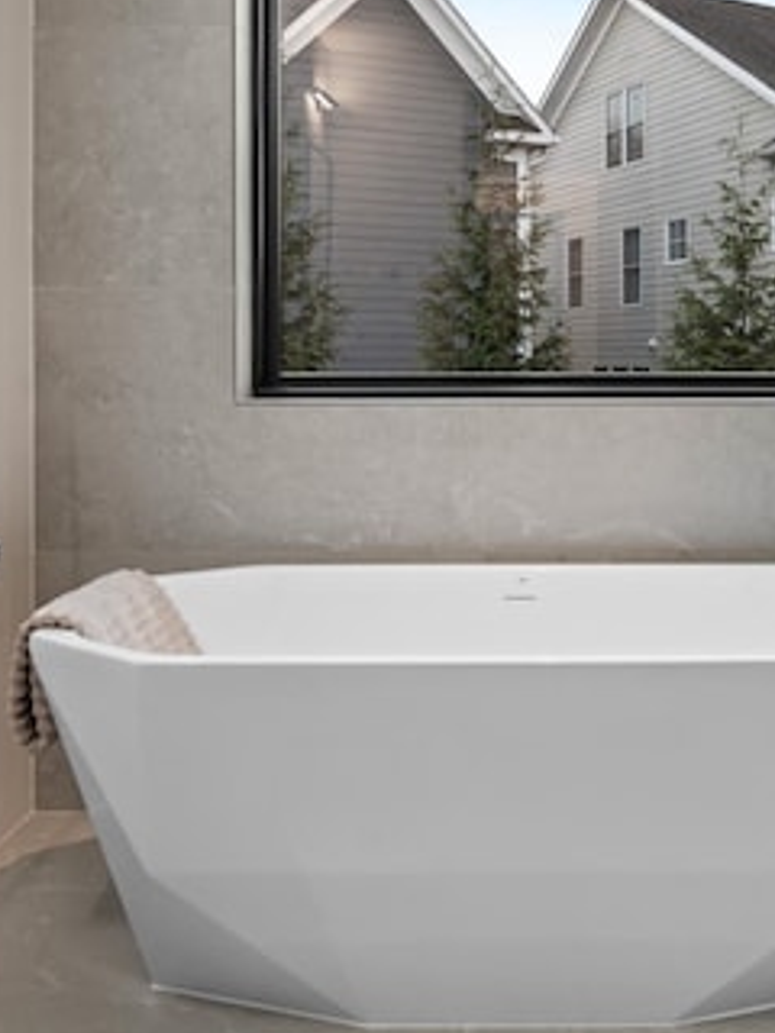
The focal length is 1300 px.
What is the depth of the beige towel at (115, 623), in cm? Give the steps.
Edges: (10, 720), (182, 615)
Real size ≈ 33.1 cm
Size in the image = √((182 - 10)² + (720 - 615)²) = 202 px
Distance = focal length · real size / size in the image = 1300 · 33.1 / 202 = 213.0 cm
